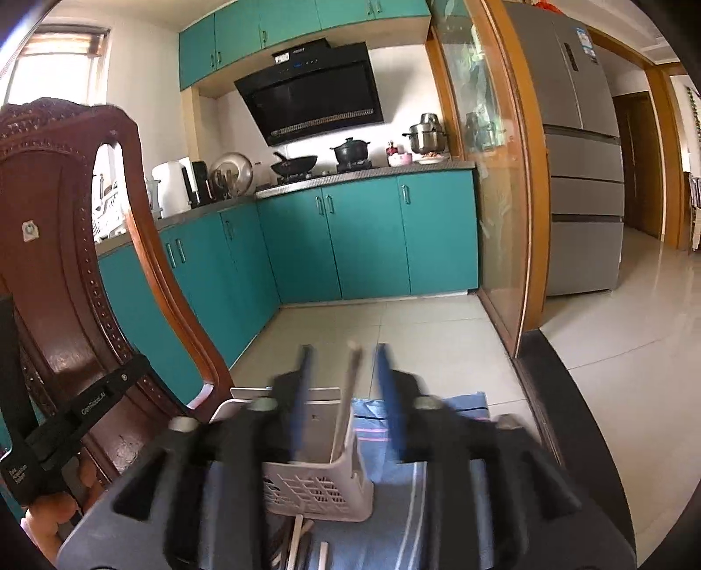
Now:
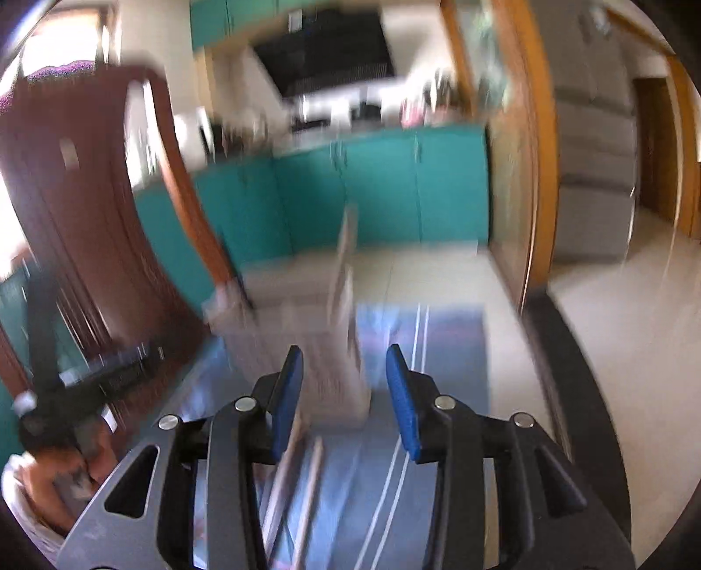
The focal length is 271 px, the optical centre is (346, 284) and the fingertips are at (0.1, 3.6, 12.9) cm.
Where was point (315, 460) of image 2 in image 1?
[322, 557]
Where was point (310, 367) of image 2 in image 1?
[311, 490]
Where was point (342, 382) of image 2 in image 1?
[344, 499]
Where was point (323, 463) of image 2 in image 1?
[330, 555]
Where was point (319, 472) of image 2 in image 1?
[327, 563]
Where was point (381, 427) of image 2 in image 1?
[386, 527]
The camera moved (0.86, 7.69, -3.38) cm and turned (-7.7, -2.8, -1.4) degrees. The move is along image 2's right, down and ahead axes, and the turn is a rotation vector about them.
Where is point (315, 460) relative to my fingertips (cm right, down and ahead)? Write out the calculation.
Same point in image 1: (322, 557)
Lens distortion: too large to triangulate
Estimated depth ~ 24.8 cm
Right of the camera ~ -3.4 cm
Down from the camera ~ 19.1 cm
Offset = (right, down, depth) - fingertips = (-3.4, 19.1, 24.8) - (0.1, 3.6, 12.9) = (-3.5, 15.5, 11.9) cm
If I closed now, would that point be between the fingertips? no
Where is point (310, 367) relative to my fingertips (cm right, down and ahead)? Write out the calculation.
Same point in image 1: (311, 490)
Lens distortion: too large to triangulate
Estimated depth ~ 24.7 cm
Right of the camera ~ -3.5 cm
Down from the camera ~ 7.8 cm
Offset = (right, down, depth) - fingertips = (-3.5, 7.8, 24.7) - (0.1, 3.6, 12.9) = (-3.6, 4.2, 11.8) cm
If I closed now, would that point be between the fingertips? no
